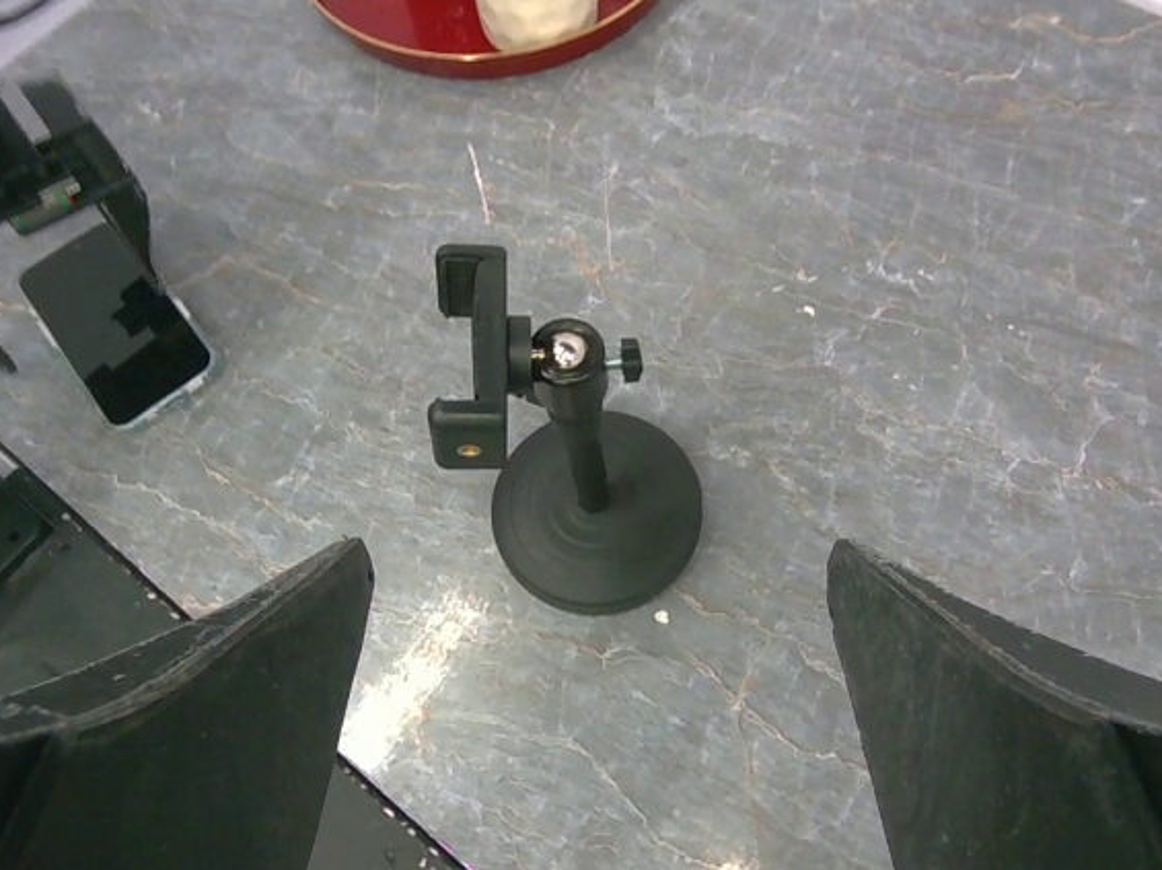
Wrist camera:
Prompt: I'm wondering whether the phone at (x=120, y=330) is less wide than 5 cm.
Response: No

